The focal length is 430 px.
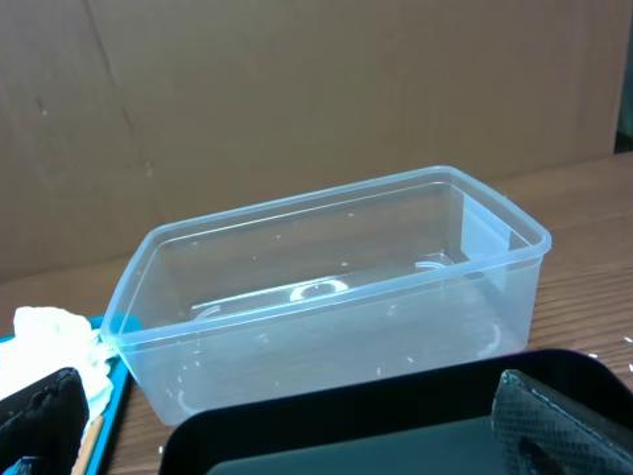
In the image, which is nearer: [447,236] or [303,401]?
[303,401]

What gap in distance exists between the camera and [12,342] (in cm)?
38.4

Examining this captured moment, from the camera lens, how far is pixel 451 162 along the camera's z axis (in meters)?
0.625

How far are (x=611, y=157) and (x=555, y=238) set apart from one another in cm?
26.0

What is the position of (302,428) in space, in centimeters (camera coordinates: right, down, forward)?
(-0.9, 12.5, 28.1)

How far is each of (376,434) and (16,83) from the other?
0.571m

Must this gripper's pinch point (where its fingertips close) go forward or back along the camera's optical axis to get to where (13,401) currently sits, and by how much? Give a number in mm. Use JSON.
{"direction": "back", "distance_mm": 24}

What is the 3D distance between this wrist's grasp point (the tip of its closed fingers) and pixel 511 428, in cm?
4.7

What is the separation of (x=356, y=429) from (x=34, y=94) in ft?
1.784

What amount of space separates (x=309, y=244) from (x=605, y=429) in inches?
15.27

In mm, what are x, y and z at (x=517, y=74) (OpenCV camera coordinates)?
(264, -215, 577)

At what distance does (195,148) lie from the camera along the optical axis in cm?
57.3

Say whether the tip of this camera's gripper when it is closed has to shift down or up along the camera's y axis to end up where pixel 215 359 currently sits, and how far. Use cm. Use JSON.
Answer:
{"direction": "down", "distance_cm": 5.0}

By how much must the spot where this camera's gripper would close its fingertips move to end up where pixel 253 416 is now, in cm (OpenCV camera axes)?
(-3.4, 8.2, 18.2)

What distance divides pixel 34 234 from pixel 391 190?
519 mm

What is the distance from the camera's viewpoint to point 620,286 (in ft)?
1.271

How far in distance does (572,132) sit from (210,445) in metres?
0.623

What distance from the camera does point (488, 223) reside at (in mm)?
373

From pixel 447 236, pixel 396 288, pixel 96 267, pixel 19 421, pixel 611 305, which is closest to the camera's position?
pixel 19 421

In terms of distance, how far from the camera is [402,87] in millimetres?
568

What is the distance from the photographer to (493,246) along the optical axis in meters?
0.369

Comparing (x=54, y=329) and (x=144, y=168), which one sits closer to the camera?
(x=54, y=329)

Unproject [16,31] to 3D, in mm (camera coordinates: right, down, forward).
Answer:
(-358, -246, 481)

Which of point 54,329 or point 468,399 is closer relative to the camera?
point 468,399

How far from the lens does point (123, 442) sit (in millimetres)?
317

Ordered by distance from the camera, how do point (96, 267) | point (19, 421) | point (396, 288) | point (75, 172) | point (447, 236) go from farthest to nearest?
point (96, 267) → point (75, 172) → point (447, 236) → point (396, 288) → point (19, 421)

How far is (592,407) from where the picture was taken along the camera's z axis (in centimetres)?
26.9
